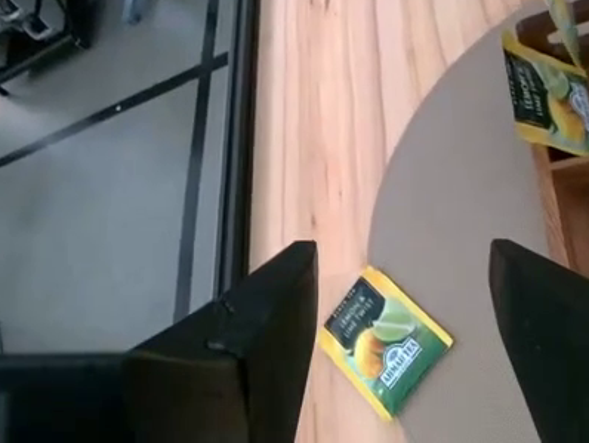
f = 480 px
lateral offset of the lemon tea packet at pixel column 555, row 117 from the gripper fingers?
90 mm to the right
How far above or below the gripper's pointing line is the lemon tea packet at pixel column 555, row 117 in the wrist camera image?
1 mm up
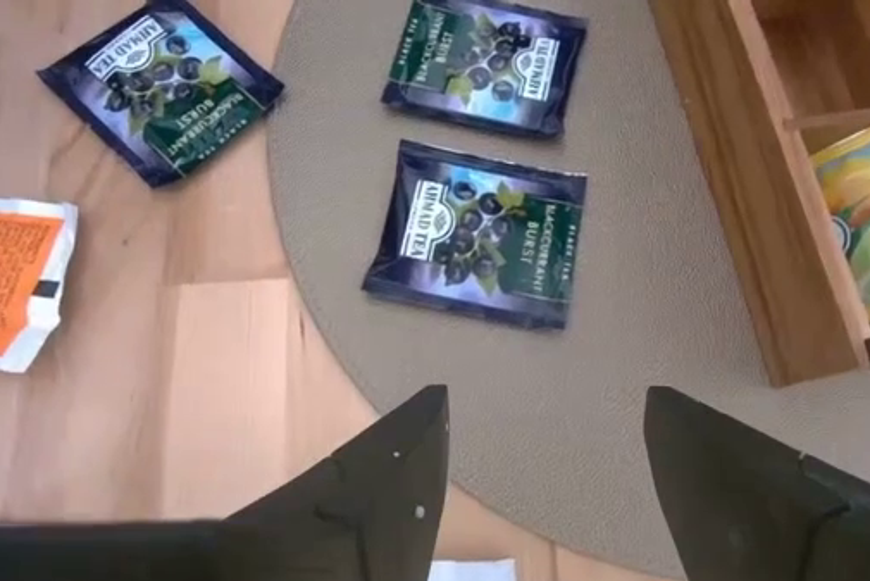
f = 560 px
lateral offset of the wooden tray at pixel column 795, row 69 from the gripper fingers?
117 mm to the right
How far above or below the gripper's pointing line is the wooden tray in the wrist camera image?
70 mm up
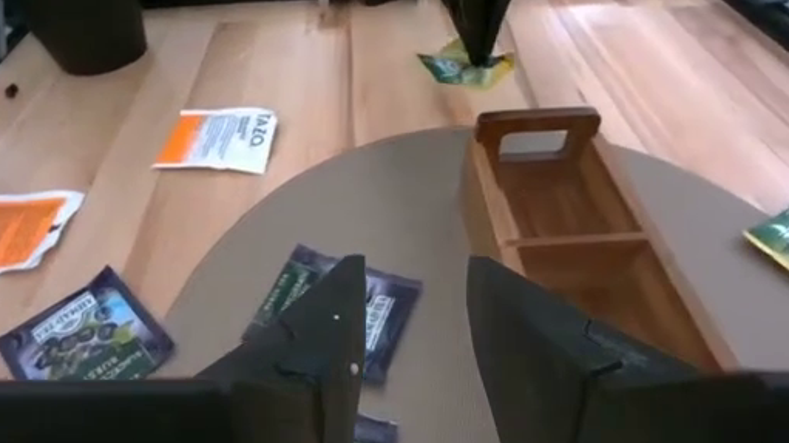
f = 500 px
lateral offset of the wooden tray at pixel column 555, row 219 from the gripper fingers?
96 mm to the right
